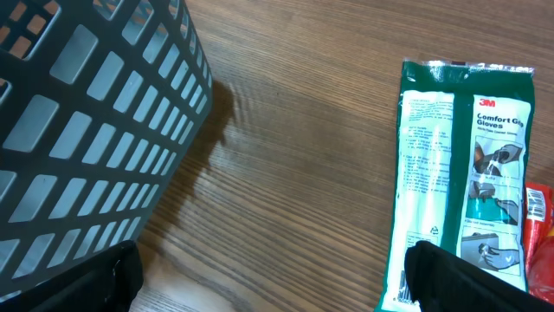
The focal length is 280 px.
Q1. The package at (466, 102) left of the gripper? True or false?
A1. False

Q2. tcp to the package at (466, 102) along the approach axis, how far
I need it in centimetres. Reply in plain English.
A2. The forward distance from the fingertips along the gripper's pointing direction to the package at (466, 102) is 22.7 centimetres.

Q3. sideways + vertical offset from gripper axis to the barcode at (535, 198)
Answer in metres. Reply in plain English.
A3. The in-plane displacement from the gripper axis to the barcode at (535, 198) amounts to 0.262 metres right and 0.090 metres down.

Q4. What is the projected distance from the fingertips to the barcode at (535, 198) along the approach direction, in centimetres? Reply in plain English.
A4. The approach-axis offset between the TCP and the barcode at (535, 198) is 16.6 centimetres.

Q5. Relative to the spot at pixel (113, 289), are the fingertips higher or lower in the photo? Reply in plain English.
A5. In the photo, the fingertips appear higher than the spot at pixel (113, 289).

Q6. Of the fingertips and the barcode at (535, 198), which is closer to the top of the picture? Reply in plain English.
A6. The barcode at (535, 198) is closer to the top edge than the fingertips.

